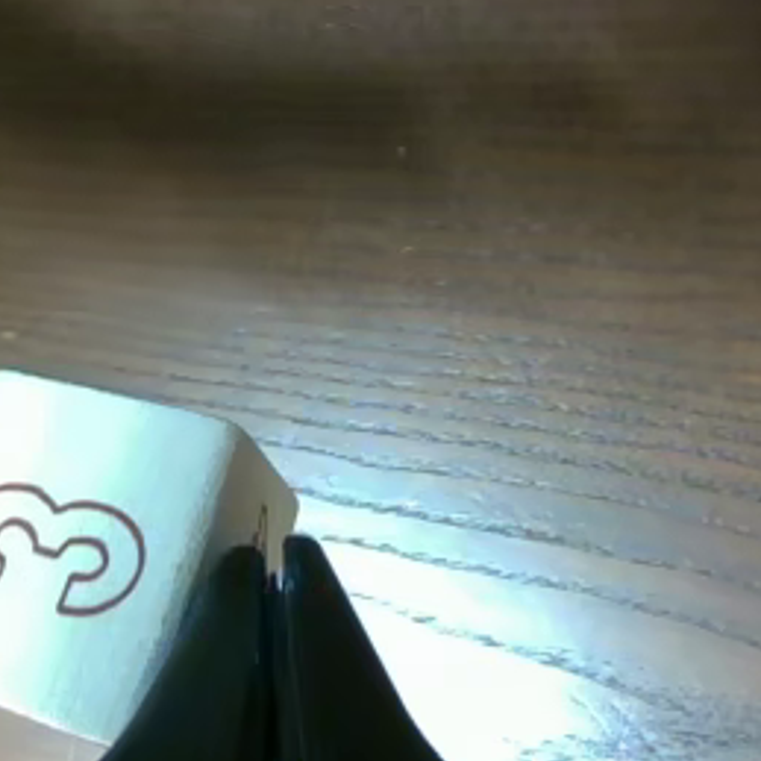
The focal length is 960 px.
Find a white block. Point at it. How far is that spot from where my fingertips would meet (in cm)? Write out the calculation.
Where the fingertips would meet: at (245, 622), depth ≈ 9.5 cm
White block: at (110, 486), depth ≈ 9.0 cm
Forward = object depth − fingertip depth = 9.0 − 9.5 = -0.5 cm
Right of the fingertips ≈ -1.3 cm
Down from the fingertips ≈ -1.5 cm
Total distance = √(forward² + right² + down²) = √((-0.5)² + (-1.3)² + (-1.5)²) = 2.0 cm
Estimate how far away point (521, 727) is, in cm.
18.4
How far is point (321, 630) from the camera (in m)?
0.072
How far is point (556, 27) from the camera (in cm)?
17.8
